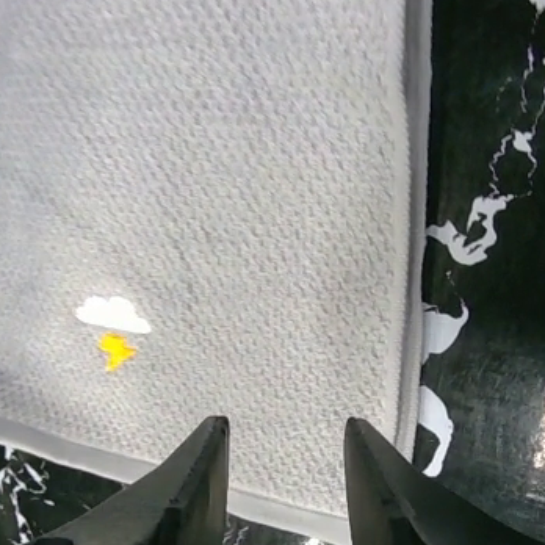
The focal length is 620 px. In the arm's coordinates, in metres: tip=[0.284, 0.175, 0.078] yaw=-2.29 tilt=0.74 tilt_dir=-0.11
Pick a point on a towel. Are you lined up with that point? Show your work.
Towel: pixel (163, 177)
Going straight down, the gripper lands at: (379, 360)
Gap right in the picture ≈ -0.083 m
Gap up in the picture ≈ 0.059 m
Picture right, in the arm's axes = (cos(yaw), sin(yaw)) = (cos(-2.29), sin(-2.29)) = (-0.659, -0.752)
Picture up, in the arm's axes = (-sin(yaw), cos(yaw)) = (0.752, -0.659)
Move = gap right × picture right + gap up × picture up = -0.083 × (-0.659, -0.752) + 0.059 × (0.752, -0.659) = (0.099, 0.024) m
New position = tip + move = (0.284, 0.175) + (0.099, 0.024) = (0.383, 0.199) m
Distance to move = √(0.099² + 0.024²) = 0.102 m
Lined up (within 0.02 m)? 0.102 ≥ 0.02, so no
